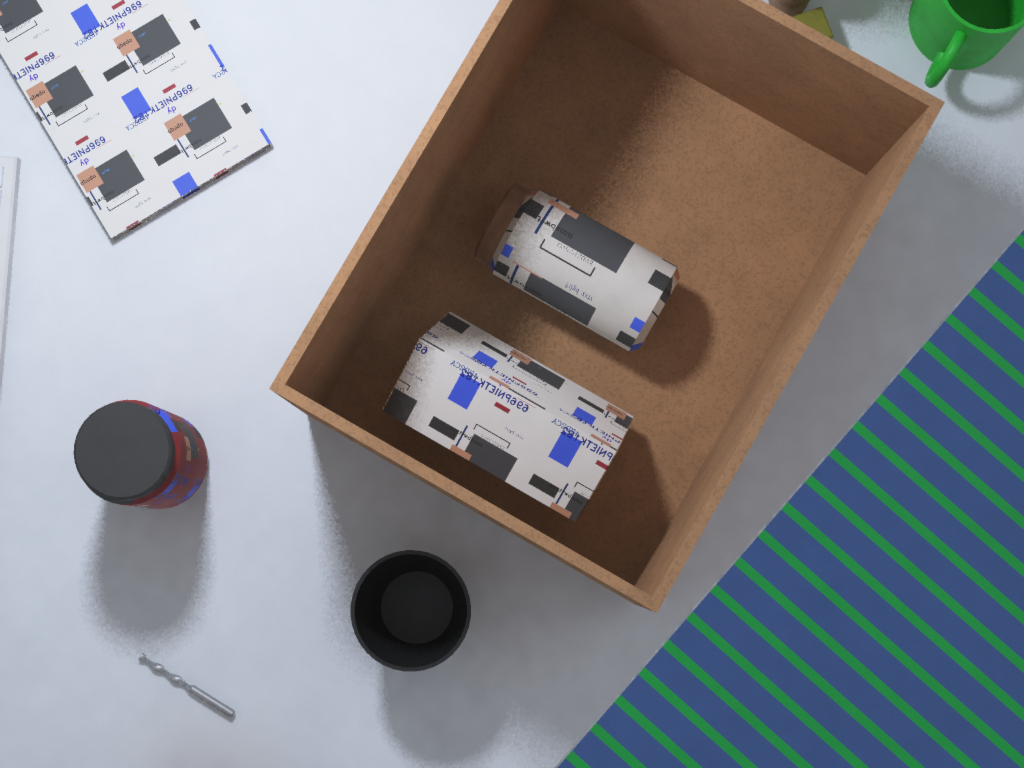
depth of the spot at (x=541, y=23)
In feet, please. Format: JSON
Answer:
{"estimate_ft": 4.5}
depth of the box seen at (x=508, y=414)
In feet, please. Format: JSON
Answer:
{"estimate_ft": 4.2}
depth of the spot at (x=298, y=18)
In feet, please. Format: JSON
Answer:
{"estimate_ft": 4.7}
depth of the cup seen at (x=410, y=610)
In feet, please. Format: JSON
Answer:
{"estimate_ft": 4.5}
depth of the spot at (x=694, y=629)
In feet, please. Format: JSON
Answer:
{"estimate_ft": 6.9}
